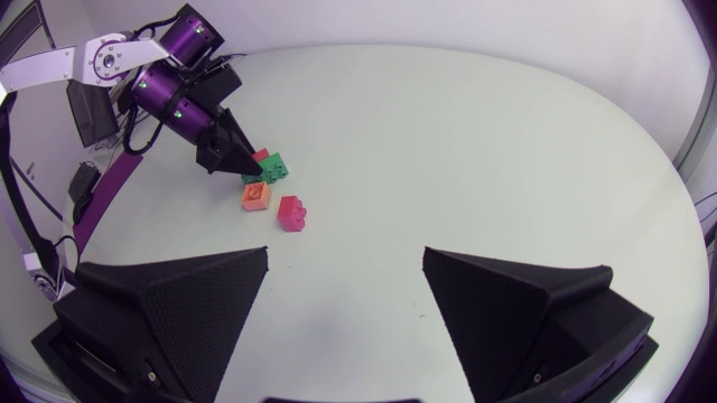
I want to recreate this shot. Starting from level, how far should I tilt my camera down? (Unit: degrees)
53°
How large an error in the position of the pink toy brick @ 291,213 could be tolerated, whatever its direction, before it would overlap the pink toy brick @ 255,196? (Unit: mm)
38 mm
